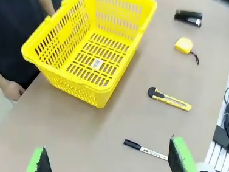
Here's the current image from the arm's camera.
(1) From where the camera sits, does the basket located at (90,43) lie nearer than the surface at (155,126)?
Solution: no
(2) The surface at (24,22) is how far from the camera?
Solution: Around 70.8 cm.
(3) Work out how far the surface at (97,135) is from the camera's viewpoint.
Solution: Estimated at 61.7 cm.
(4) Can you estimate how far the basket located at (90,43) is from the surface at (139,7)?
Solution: That's roughly 22.1 cm.
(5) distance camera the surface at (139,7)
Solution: 66.3 cm from the camera.
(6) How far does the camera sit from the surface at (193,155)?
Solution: Roughly 59.4 cm.
